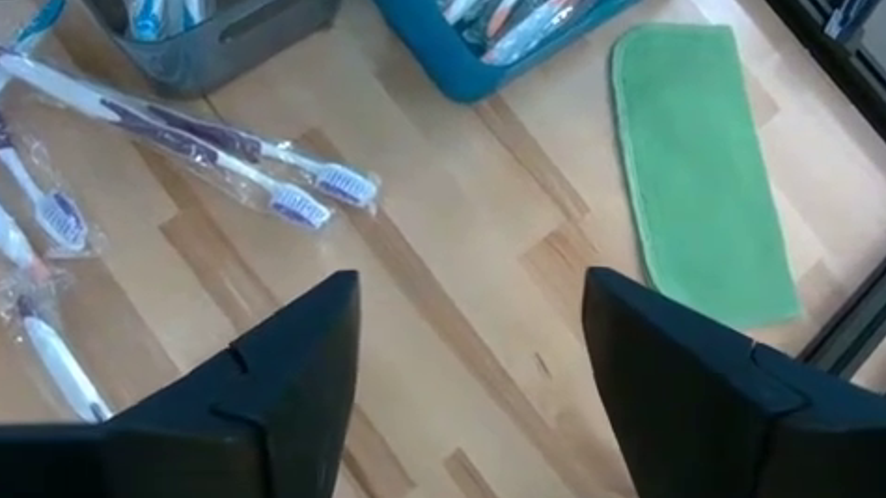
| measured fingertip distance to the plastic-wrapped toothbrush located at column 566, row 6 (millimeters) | 307 |
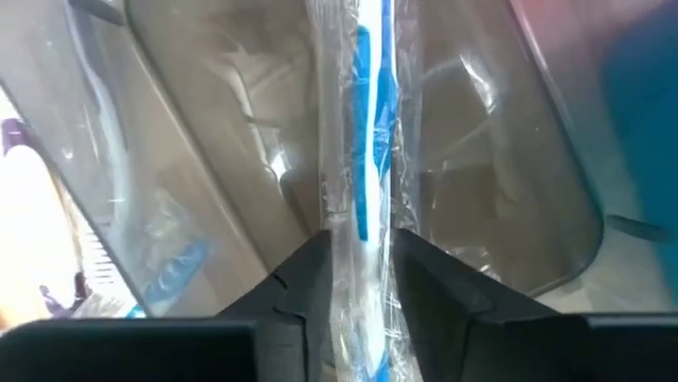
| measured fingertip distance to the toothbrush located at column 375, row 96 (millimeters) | 46 |
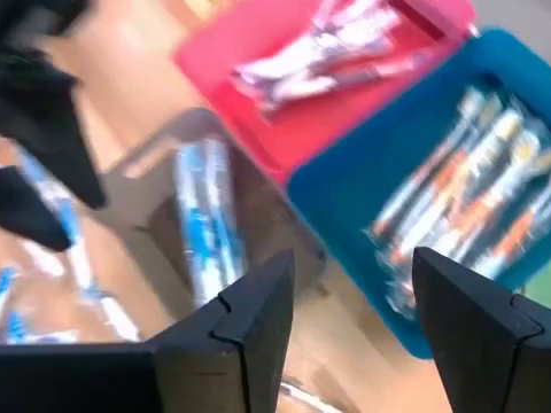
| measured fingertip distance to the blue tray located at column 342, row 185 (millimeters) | 273 |
